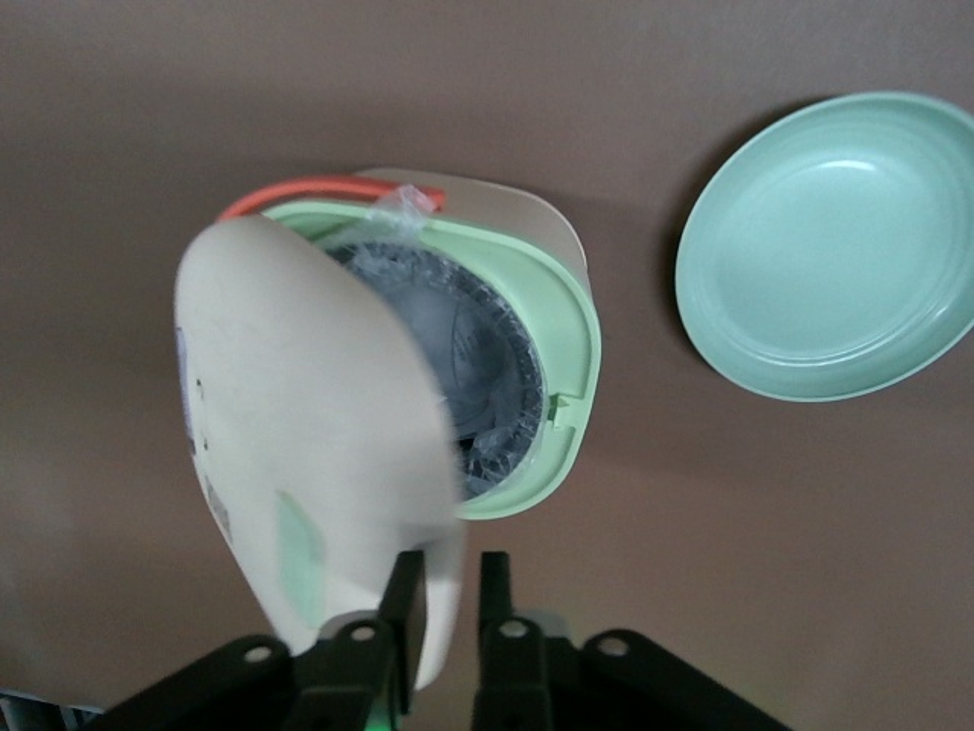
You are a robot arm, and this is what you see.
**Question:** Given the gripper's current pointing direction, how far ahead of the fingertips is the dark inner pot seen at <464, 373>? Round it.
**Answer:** 5 in

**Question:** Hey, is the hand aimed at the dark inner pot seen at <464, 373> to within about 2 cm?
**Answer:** no

